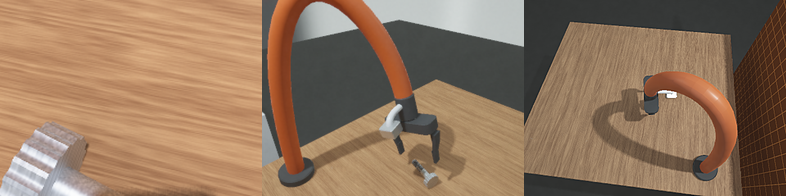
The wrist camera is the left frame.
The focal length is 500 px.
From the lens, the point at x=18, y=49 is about 7.3 inches away.
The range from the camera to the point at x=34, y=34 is 7.2 inches.
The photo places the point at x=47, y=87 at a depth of 7.3 inches.
